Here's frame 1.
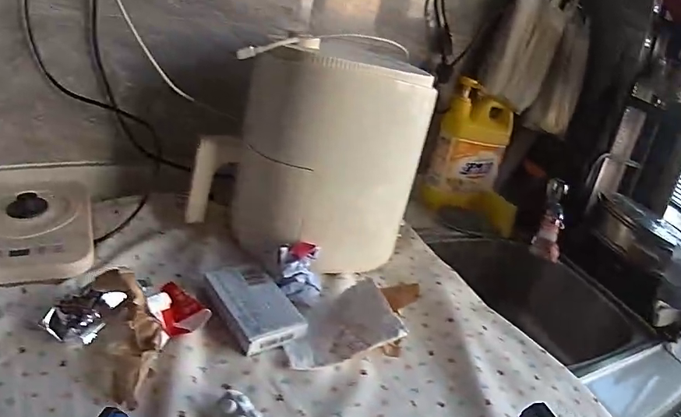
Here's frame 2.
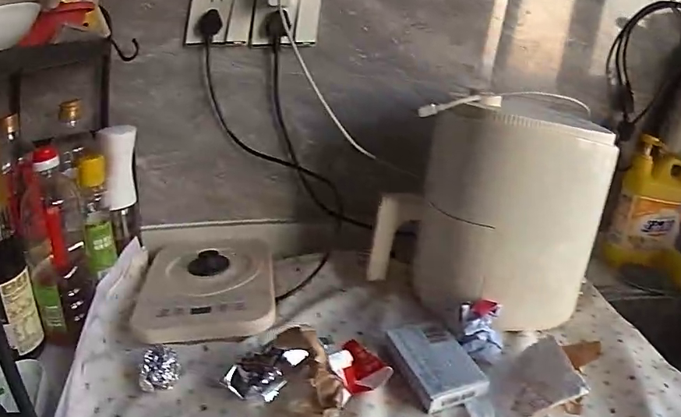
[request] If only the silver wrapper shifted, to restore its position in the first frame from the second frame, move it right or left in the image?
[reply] left
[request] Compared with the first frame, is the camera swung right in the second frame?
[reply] no
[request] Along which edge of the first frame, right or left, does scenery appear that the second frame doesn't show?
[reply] right
